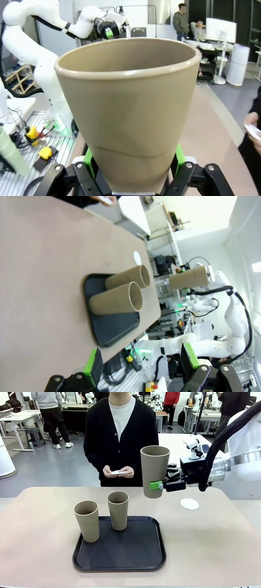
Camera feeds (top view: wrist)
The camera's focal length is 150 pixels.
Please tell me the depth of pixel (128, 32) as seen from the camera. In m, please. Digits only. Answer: 3.595
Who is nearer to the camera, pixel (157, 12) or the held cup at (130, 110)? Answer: held cup at (130, 110)
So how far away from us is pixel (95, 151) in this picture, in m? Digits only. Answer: 0.087
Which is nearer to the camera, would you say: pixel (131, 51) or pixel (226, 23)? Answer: pixel (131, 51)
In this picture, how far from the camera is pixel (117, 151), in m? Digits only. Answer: 0.078
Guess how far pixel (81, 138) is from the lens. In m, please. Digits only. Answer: 0.515
